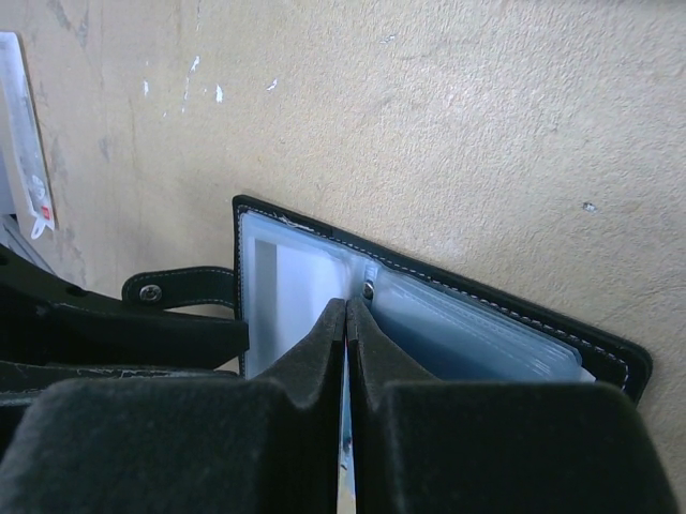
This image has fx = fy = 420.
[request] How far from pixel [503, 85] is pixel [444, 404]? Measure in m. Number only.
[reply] 0.093
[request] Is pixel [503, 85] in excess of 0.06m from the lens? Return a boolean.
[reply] True
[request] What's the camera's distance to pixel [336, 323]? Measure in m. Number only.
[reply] 0.115
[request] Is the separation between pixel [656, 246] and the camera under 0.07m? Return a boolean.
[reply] False
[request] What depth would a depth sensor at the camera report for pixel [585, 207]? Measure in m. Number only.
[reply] 0.097
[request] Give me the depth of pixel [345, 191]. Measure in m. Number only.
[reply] 0.145
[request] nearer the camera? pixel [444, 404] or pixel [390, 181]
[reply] pixel [444, 404]
